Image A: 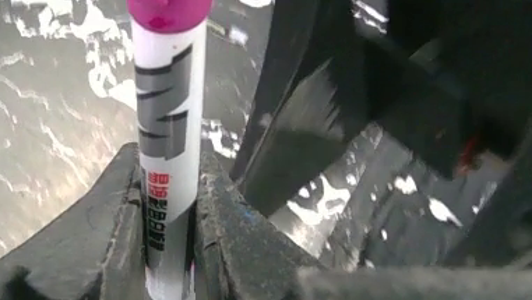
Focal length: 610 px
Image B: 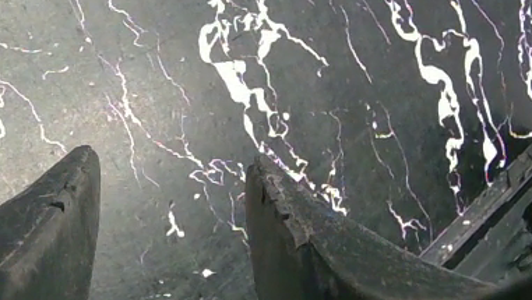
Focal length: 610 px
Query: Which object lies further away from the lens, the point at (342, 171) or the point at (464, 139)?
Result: the point at (464, 139)
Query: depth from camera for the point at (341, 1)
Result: 37.1 centimeters
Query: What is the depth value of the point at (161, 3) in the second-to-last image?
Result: 6.8 centimeters
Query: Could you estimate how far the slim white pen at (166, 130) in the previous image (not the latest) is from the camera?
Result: 8.9 centimeters
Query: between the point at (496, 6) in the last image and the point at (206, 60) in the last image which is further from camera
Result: the point at (496, 6) in the last image
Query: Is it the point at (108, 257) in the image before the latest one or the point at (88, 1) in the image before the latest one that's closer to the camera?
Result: the point at (108, 257) in the image before the latest one
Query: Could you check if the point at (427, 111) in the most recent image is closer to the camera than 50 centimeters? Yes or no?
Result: yes
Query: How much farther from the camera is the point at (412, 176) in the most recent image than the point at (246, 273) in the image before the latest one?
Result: 35.2 centimeters
